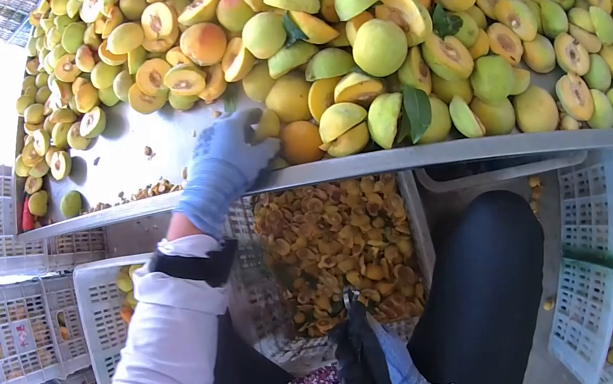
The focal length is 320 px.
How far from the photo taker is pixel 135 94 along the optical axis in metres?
0.440

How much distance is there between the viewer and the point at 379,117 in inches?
12.73

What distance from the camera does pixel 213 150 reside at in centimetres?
31.7

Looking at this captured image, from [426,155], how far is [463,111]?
6.5 cm

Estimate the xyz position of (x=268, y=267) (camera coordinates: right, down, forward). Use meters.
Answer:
(-0.084, 0.165, 0.696)

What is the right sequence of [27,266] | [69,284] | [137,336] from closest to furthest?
1. [137,336]
2. [27,266]
3. [69,284]

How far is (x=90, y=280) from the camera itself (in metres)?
0.721

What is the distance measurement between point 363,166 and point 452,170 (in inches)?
15.56

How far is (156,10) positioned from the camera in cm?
37.9

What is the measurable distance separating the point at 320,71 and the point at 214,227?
202mm

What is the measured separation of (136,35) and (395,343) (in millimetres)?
538

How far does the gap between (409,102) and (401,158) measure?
6.2 centimetres

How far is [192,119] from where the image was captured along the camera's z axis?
1.518 ft

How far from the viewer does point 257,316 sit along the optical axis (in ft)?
1.951

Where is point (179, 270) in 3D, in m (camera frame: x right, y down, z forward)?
(-0.114, 0.070, 0.270)

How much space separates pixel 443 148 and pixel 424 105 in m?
0.052

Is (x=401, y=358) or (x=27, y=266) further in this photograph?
(x=27, y=266)

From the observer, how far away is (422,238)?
47.1 centimetres

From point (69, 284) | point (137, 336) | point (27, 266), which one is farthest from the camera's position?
point (69, 284)

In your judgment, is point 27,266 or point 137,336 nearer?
point 137,336

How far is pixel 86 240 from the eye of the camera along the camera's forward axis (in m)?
0.924

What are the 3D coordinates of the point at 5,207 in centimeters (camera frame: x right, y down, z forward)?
(-83.6, 0.9, 61.4)

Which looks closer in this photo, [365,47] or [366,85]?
[365,47]
